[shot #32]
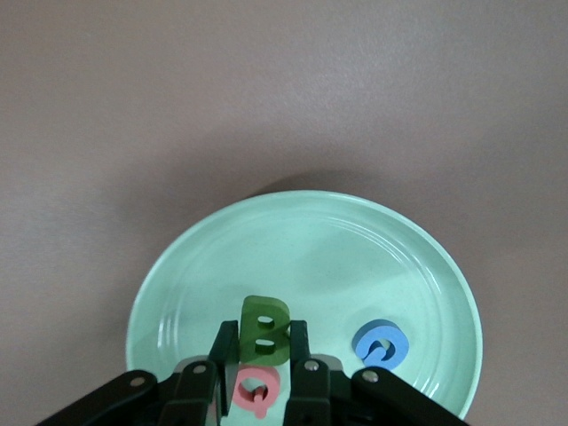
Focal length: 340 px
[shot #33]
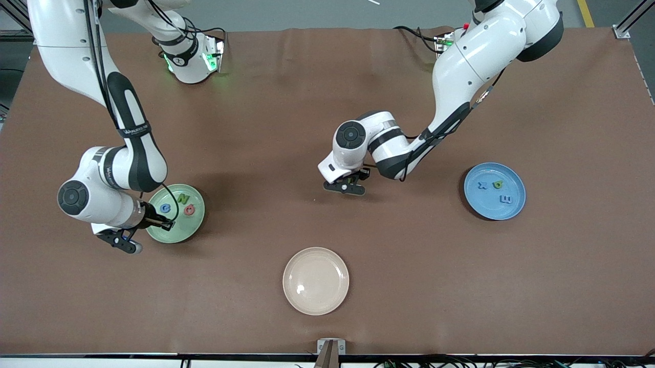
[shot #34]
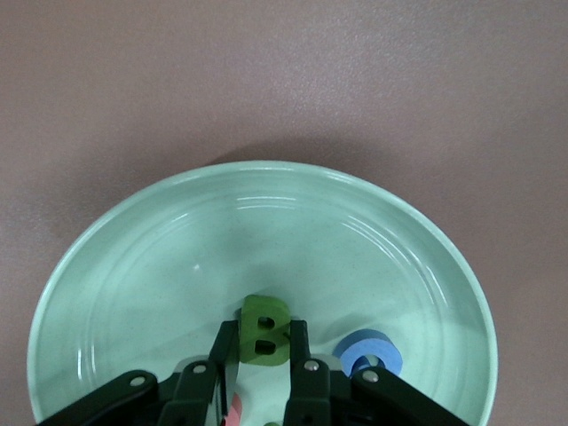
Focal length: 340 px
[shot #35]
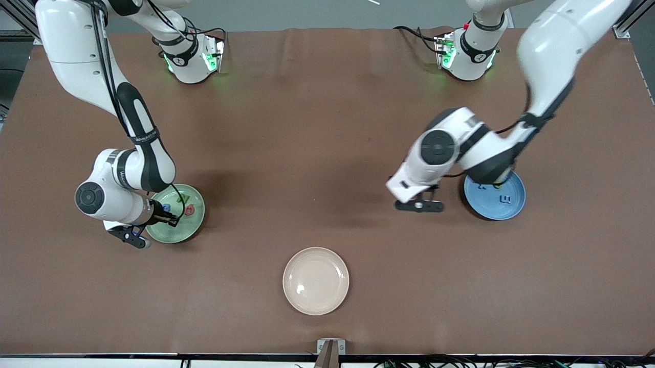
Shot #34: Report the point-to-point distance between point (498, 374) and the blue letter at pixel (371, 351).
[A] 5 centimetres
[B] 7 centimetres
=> B
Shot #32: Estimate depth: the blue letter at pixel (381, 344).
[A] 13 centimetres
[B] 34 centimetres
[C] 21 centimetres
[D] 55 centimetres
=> C
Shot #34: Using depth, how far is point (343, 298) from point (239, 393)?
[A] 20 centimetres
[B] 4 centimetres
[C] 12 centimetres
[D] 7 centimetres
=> D
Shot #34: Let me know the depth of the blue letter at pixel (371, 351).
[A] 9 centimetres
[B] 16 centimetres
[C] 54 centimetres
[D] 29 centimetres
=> B
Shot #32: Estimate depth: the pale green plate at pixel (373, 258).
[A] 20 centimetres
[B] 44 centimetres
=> A
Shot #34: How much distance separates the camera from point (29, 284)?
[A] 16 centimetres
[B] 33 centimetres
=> A
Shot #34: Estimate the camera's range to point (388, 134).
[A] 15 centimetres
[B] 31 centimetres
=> A
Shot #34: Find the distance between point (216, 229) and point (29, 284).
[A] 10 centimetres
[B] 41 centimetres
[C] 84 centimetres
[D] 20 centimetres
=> A
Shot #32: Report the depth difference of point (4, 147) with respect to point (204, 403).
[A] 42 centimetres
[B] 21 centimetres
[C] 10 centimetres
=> C
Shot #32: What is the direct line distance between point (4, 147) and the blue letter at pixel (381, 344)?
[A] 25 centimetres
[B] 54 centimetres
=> A
